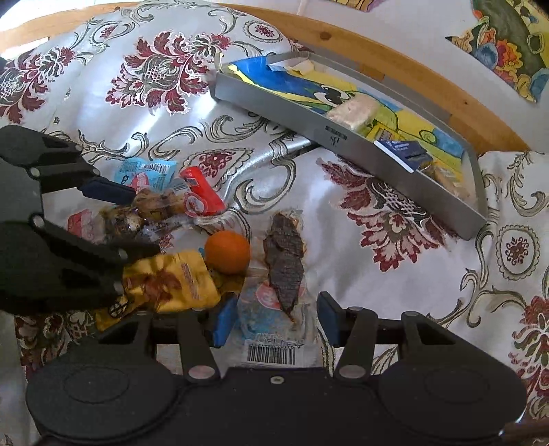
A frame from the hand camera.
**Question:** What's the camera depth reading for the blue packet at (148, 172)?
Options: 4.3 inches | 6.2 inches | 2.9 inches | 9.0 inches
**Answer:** 9.0 inches

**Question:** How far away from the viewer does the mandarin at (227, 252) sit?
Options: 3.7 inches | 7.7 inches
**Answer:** 7.7 inches

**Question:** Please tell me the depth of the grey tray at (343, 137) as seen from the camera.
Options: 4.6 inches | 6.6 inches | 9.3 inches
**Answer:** 9.3 inches

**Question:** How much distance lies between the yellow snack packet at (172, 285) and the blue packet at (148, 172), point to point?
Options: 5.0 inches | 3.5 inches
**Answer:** 5.0 inches

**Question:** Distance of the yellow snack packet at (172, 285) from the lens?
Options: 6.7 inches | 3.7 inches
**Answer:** 6.7 inches

